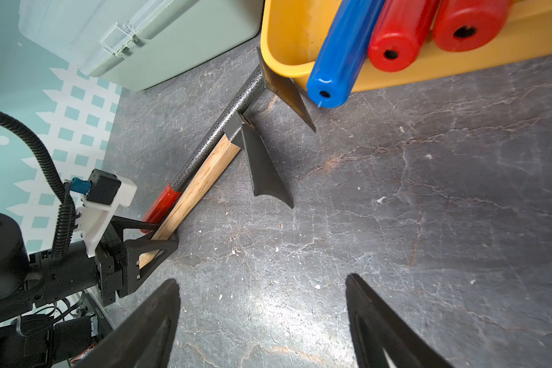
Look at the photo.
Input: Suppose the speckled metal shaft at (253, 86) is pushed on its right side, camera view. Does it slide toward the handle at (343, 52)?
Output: No.
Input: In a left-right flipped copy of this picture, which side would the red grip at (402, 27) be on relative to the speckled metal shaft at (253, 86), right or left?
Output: Left.
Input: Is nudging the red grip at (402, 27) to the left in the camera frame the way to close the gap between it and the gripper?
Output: Yes.
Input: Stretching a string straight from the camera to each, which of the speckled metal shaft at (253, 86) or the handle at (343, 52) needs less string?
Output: The handle.
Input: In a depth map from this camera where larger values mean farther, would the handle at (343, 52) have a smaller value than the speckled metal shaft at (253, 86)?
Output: Yes.
